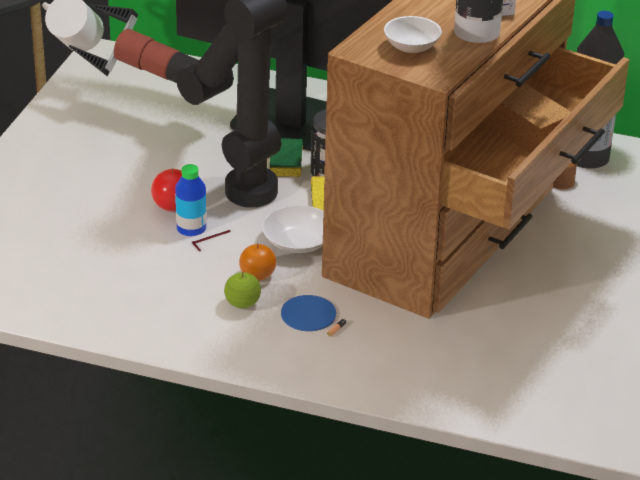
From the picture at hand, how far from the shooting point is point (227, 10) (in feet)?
10.276

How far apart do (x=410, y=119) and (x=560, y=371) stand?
1.609ft

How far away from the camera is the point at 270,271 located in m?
3.144

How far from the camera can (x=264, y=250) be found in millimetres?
3142

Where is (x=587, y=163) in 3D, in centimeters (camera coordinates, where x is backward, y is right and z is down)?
(-346.8, 51.2, -14.6)

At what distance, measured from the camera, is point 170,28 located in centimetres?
394.2

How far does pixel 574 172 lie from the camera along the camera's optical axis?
11.175ft

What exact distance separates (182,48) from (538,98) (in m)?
1.093

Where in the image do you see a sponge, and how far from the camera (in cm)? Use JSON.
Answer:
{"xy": [288, 158], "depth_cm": 343.0}

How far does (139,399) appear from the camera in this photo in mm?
4243

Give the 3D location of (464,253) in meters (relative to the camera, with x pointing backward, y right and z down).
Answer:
(-3.102, 0.247, 0.023)

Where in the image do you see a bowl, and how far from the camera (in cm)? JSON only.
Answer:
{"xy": [295, 228], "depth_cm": 328.8}

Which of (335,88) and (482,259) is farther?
(482,259)

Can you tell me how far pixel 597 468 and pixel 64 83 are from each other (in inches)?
57.20

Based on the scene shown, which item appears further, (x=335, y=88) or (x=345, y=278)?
(x=345, y=278)

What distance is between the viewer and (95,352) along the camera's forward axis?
9.854ft

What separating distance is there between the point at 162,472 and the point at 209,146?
0.895 meters

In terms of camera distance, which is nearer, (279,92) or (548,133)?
(548,133)

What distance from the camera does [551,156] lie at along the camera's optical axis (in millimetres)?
2973
